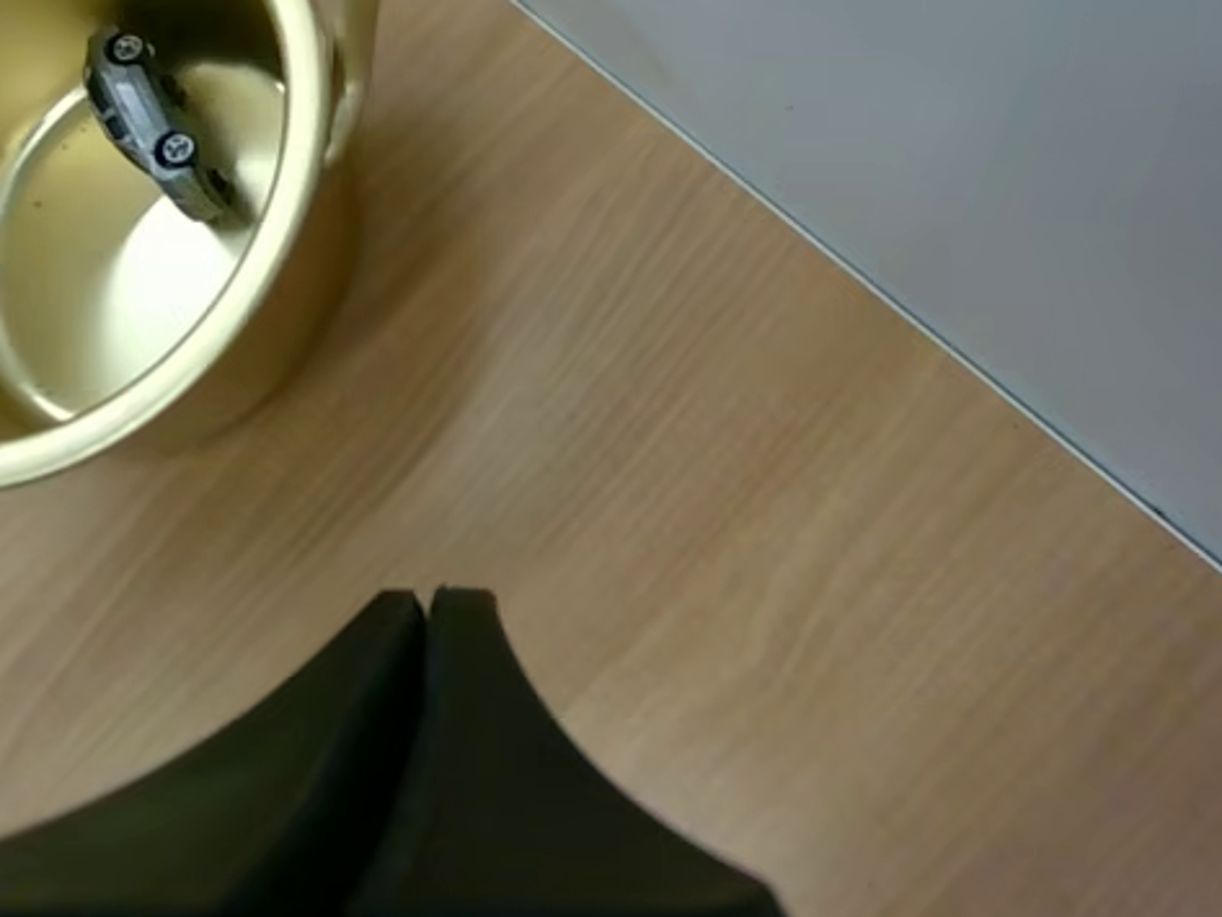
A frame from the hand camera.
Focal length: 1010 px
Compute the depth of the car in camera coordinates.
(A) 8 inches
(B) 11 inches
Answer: B
